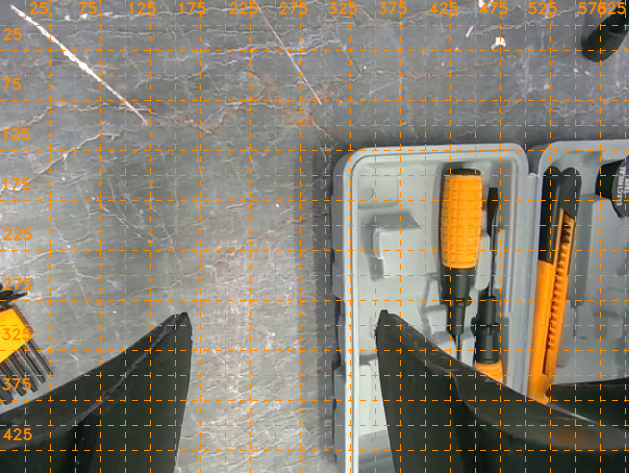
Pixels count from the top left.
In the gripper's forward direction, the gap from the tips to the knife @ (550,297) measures 10.6 centimeters.
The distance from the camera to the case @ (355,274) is 26.7 centimeters.
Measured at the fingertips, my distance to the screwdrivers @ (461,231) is 17.4 centimeters.
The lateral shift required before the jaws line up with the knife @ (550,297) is 16.6 centimeters to the right.
